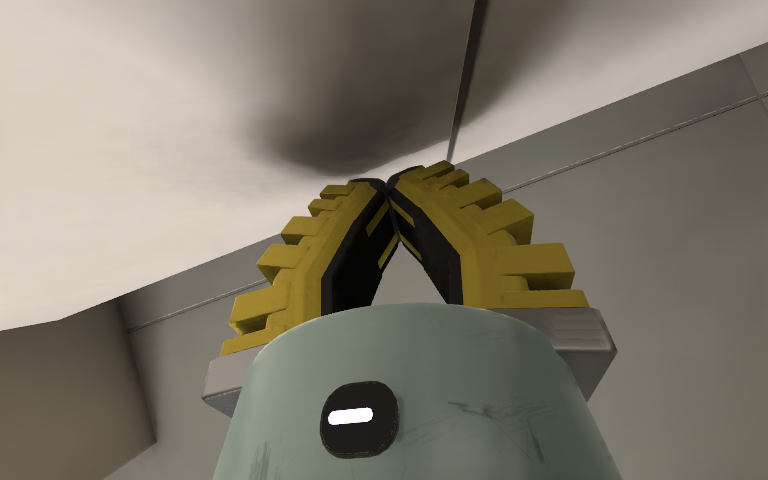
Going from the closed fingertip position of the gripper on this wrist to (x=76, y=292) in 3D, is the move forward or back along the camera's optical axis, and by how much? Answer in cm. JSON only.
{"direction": "forward", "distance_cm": 5.7}

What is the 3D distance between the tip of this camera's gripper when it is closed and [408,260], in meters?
0.190

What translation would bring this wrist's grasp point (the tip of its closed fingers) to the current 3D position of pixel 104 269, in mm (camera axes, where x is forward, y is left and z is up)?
(34, 146, -23)

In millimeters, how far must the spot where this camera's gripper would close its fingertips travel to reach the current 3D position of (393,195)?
14

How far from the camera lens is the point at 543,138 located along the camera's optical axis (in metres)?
0.289

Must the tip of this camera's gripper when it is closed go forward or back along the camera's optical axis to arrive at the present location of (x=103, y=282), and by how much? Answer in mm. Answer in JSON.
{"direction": "forward", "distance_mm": 56}

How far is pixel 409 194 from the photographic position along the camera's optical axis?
101 mm

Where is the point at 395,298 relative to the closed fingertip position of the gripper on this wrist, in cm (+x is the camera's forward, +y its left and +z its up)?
(18.7, -0.8, -6.8)

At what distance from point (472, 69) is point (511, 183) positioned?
224 millimetres

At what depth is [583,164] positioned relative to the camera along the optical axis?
0.928 feet

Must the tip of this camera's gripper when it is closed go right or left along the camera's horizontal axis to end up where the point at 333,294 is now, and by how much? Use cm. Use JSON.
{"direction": "left", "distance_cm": 1.7}

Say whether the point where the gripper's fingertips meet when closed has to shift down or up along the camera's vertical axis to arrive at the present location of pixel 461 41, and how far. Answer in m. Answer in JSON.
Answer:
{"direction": "up", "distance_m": 0.042}

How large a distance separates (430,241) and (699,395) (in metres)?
0.342

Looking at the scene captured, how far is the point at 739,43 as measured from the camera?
0.153 m

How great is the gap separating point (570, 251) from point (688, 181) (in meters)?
0.118

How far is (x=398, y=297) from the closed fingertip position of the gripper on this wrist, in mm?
198

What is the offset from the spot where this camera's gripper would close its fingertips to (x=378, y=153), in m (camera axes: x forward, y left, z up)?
(0.010, 0.006, 0.029)

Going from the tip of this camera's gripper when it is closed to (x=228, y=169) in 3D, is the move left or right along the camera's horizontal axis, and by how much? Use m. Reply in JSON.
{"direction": "left", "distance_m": 0.054}

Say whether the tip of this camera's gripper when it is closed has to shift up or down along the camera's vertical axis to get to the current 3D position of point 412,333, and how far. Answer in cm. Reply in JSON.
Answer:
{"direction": "down", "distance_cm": 2.1}

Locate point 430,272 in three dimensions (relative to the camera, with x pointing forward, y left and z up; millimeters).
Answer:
(105, -16, -11)
